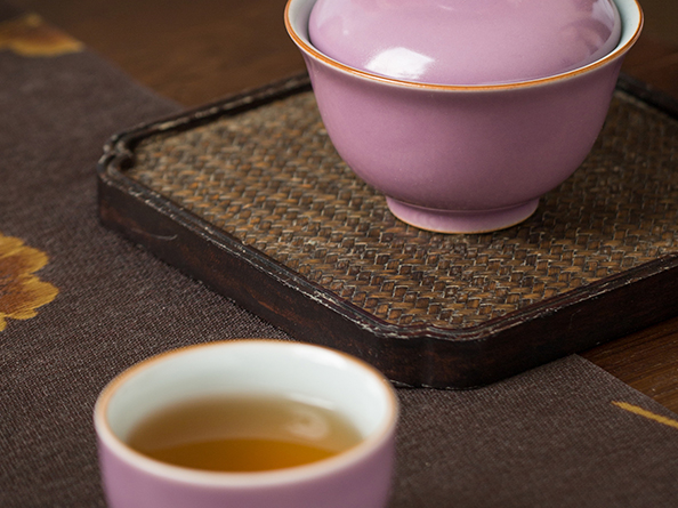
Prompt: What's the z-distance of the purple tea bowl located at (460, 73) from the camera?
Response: approx. 45.5cm

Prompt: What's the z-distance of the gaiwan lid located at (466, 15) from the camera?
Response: approx. 46.4cm

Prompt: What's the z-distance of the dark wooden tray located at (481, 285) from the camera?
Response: approx. 46.8cm

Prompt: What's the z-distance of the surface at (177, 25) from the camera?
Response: approx. 65.0cm

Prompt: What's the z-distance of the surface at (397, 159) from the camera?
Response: approx. 47.6cm

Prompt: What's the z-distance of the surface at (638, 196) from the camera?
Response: approx. 51.1cm

